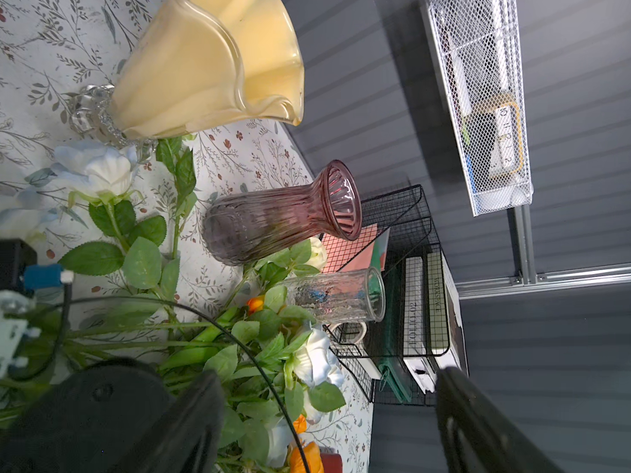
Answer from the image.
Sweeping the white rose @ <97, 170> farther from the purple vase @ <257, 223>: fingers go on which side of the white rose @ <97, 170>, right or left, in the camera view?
Right.

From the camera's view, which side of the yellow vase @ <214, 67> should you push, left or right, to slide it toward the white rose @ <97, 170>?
Right.

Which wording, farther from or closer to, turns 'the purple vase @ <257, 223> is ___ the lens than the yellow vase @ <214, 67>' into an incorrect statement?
Closer to.

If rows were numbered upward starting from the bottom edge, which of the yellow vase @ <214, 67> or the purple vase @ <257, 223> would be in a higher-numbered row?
The yellow vase.

